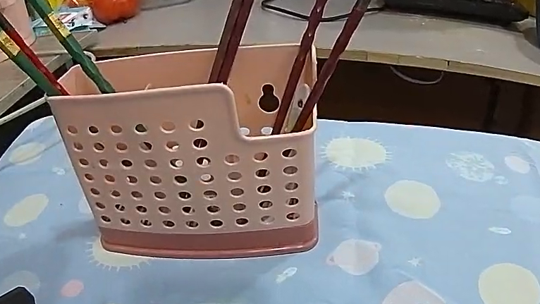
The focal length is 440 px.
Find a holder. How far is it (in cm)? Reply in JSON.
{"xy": [181, 169], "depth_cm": 28.9}
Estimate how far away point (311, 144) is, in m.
0.286
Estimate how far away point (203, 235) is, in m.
0.330
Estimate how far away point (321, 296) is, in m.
0.306
